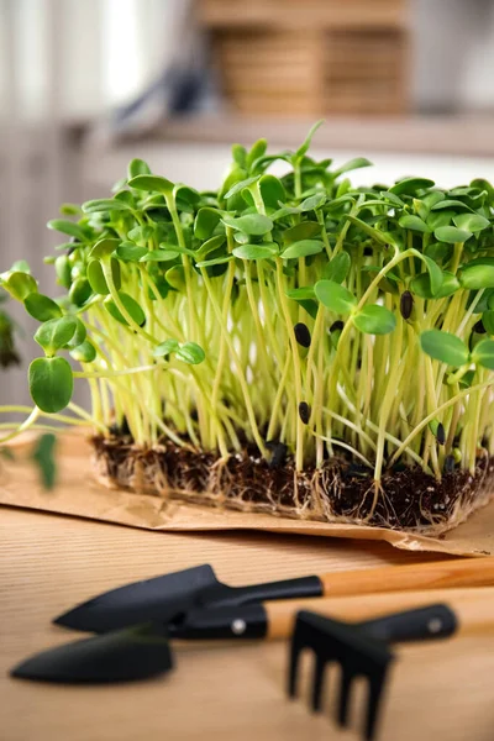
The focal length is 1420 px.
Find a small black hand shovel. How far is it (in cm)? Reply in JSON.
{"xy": [216, 625], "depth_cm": 46.6}
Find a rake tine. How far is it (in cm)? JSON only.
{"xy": [345, 695], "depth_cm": 42.2}
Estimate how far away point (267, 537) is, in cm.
58.3
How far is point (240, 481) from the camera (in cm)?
59.9
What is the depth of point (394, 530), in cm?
56.2
